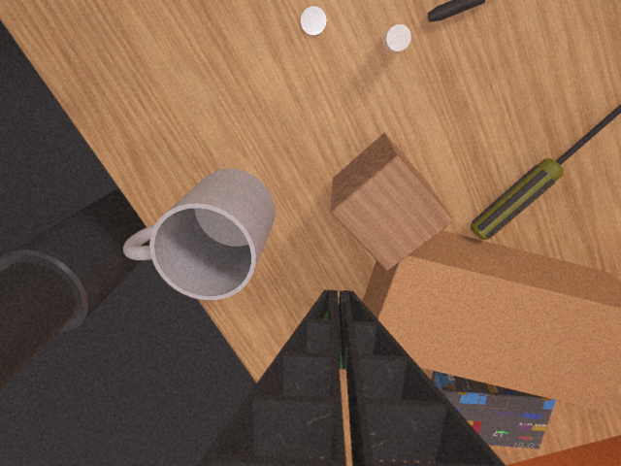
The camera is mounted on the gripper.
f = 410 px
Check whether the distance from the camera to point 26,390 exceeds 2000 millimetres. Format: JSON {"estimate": false}
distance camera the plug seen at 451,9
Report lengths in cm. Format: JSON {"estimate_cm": 27.3}
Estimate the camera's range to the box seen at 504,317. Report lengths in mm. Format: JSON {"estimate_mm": 293}
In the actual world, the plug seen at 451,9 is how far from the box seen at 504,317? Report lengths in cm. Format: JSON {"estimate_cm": 21.3}
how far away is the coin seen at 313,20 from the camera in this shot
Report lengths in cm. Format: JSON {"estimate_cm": 28.8}
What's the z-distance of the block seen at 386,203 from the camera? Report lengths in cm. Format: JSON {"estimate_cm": 25.5}
